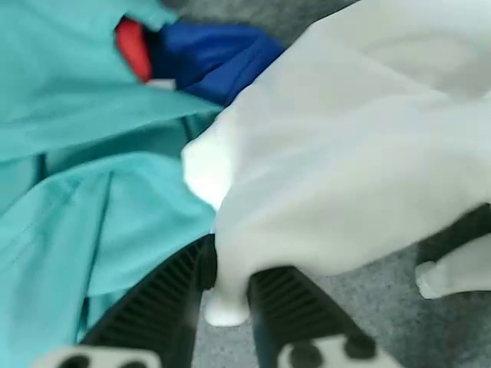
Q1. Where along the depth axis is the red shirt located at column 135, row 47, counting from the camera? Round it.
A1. 17 centimetres

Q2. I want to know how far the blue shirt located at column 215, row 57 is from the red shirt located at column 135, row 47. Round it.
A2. 5 centimetres

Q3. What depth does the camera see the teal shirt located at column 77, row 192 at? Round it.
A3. 17 centimetres

